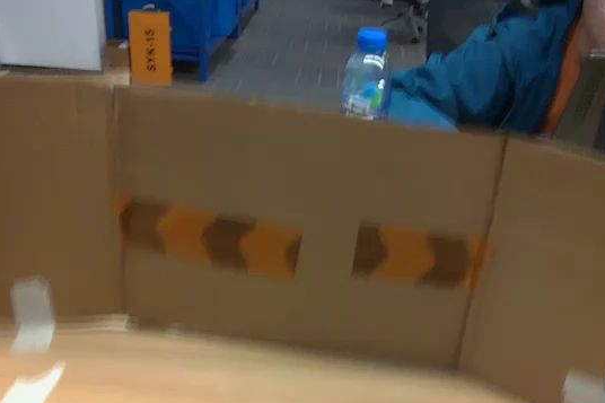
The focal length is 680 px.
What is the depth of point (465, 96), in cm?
125.0
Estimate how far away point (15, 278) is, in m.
0.605
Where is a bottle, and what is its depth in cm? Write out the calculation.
Position in the image: (366, 71)
Edge pixels: (345, 68), (388, 75)
Size in the image = sqrt((388 - 345)^2 + (75 - 68)^2) = 44 px
Physical size ≈ 6.3 cm
Distance = focal length * physical size / size in the image = 680 * 6.3 / 44 = 97.4 cm
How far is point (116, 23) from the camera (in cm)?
368.0
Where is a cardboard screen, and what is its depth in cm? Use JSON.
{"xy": [300, 257], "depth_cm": 59.6}
